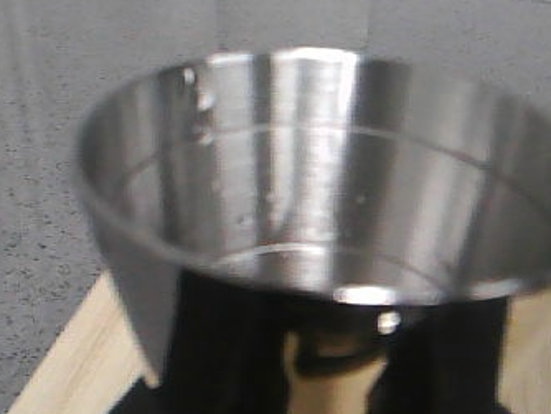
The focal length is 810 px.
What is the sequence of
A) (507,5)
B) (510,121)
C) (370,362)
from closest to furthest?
(370,362) < (510,121) < (507,5)

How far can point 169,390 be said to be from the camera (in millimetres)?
64

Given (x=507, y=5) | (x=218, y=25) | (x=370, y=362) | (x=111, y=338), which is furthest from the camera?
(x=507, y=5)

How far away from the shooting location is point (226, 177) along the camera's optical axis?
0.09 metres

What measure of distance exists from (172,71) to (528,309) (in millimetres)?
44

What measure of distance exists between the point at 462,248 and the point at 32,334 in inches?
10.59

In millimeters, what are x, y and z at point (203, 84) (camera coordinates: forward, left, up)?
(84, 7, 13)

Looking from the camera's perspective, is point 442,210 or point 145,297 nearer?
point 145,297

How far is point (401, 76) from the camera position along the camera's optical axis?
8.8 cm

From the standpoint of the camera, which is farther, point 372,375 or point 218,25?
point 218,25

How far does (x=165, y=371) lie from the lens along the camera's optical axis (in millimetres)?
62

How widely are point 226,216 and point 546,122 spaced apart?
0.119 feet

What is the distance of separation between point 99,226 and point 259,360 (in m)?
0.02

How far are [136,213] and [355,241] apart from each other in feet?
0.09

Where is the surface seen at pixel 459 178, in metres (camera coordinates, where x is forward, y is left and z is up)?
(0.087, -0.020, 0.003)

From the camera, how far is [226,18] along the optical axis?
645mm

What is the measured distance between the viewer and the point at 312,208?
0.10 m

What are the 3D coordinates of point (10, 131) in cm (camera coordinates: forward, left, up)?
(47.3, 15.2, 4.4)

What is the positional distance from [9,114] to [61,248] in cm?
15.1

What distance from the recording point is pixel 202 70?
0.08 m

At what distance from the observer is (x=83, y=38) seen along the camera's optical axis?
604 mm

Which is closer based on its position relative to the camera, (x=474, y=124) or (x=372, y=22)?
(x=474, y=124)

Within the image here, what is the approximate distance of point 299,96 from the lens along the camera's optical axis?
8.9cm
